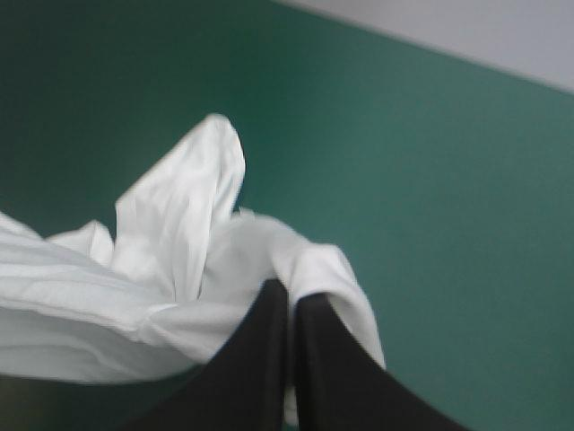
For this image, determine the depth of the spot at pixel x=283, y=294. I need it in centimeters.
approximately 11 cm

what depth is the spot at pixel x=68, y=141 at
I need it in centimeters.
approximately 56 cm

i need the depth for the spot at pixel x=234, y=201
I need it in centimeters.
approximately 52 cm

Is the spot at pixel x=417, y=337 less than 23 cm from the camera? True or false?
false

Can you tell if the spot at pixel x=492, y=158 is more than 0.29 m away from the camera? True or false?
true

